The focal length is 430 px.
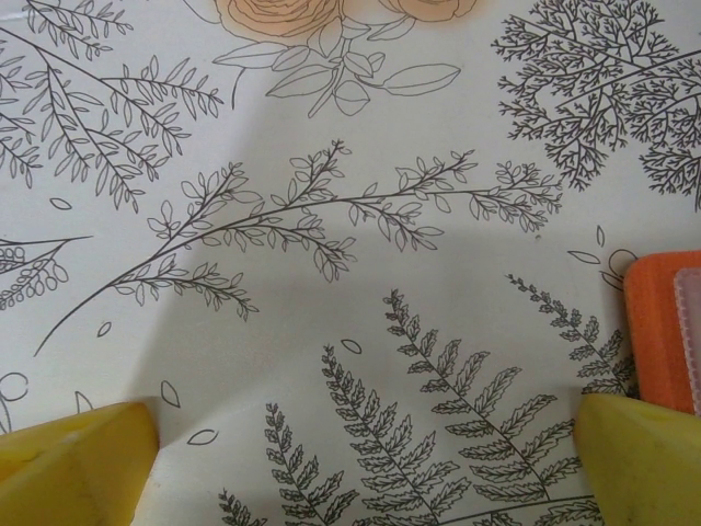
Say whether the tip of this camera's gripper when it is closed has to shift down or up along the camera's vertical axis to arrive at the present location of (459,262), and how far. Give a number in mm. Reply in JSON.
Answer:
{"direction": "up", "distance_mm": 35}

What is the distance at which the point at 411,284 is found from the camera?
101mm

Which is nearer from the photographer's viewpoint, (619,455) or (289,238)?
(619,455)

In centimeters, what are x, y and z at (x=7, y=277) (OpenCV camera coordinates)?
(-8.4, 0.3, 10.2)

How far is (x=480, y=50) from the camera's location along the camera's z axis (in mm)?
112

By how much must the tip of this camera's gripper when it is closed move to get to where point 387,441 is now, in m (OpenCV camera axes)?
(0.006, 0.005, 0.001)

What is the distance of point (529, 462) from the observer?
0.308 ft

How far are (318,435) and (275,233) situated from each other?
4.8 centimetres

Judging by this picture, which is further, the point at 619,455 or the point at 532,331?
the point at 532,331

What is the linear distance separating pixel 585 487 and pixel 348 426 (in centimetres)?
5.4

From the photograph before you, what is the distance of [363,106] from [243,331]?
0.06 m

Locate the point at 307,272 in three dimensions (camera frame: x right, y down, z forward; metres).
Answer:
(-0.011, 0.002, 0.102)

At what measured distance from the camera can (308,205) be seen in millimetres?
105

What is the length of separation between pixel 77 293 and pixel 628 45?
154 millimetres

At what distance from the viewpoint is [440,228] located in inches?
4.08

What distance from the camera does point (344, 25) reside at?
11.4 cm

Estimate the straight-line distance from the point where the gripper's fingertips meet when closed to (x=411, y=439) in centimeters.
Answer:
1.2

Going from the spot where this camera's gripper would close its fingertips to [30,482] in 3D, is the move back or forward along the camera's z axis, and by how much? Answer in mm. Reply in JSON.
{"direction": "back", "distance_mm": 32}

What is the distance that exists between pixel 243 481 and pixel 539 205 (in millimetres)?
94

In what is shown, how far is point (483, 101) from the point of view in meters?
0.11

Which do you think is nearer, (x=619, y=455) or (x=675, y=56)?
(x=619, y=455)

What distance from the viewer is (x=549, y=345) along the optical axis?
99 millimetres

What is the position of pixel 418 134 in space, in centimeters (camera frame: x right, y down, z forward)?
(1.6, -3.3, 10.8)

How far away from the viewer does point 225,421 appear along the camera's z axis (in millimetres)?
96

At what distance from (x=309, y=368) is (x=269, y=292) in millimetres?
20
